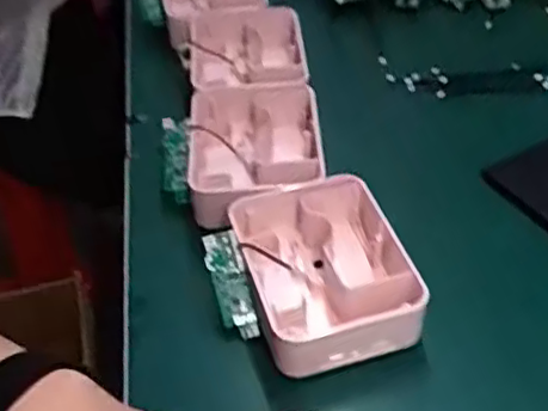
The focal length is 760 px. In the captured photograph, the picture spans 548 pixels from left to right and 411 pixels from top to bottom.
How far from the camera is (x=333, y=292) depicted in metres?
0.48

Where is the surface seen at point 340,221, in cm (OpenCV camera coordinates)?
(4.6, 1.1, 52.3)

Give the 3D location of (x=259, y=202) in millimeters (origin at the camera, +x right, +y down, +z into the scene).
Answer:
(-10, -2, 518)

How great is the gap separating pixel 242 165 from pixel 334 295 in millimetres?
169

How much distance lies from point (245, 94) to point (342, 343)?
0.24 m

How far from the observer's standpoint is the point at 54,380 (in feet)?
1.06

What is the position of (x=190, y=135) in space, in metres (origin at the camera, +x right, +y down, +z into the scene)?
(-0.063, -0.053, 0.577)

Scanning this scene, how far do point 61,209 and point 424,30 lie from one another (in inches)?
25.03

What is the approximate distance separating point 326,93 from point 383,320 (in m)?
0.40

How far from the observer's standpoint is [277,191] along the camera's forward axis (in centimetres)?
52.2

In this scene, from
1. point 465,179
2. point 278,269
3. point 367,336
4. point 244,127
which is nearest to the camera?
point 367,336

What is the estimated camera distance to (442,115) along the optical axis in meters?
0.68

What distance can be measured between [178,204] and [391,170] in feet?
0.84

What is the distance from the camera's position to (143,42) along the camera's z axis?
0.80m

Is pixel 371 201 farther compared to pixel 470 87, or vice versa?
pixel 470 87

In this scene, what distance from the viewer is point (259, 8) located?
0.73 m

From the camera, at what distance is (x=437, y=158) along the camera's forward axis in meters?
0.72

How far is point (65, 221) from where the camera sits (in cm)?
118.2

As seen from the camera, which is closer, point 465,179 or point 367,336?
point 367,336

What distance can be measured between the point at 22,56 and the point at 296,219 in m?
0.51

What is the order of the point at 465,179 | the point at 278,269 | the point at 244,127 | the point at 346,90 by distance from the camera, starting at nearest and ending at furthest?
1. the point at 278,269
2. the point at 244,127
3. the point at 465,179
4. the point at 346,90

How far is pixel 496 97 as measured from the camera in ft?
2.23
